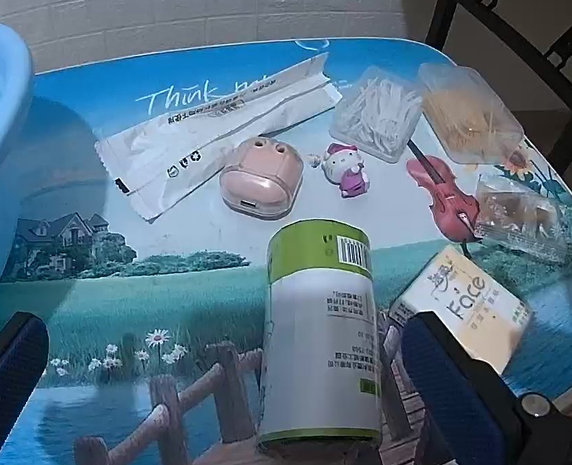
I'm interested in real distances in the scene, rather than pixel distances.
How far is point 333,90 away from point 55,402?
280 millimetres

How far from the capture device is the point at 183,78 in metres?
0.317

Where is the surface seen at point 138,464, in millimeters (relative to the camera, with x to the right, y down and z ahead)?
(-57, 99, 149)

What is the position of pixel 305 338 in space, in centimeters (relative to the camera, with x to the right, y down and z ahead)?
(0.8, 3.8, 14.7)

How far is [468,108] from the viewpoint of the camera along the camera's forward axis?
295mm

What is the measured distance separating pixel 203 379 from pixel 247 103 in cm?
17.5

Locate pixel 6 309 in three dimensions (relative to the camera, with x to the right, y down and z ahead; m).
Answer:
(-0.142, 0.043, 0.180)

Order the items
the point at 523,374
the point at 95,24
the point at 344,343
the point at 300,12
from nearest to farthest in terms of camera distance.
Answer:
1. the point at 344,343
2. the point at 523,374
3. the point at 95,24
4. the point at 300,12

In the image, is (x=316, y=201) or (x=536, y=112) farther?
(x=536, y=112)

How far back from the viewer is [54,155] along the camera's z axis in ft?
0.822

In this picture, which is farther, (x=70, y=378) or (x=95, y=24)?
(x=95, y=24)

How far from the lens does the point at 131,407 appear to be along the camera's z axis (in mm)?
164

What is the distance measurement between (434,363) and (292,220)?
0.502 feet

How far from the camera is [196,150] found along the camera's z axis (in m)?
0.239

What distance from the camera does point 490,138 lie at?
29.0 cm

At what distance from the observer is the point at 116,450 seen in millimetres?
151

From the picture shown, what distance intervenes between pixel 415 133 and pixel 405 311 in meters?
0.160

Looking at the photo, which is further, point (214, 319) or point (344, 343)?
point (214, 319)

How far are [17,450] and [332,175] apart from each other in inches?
8.91

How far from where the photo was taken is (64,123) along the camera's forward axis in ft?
0.892

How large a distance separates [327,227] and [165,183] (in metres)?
0.105

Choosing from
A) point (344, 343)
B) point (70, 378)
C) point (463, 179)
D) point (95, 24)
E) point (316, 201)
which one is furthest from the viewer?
point (95, 24)

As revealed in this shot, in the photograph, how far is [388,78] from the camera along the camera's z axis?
30.8cm
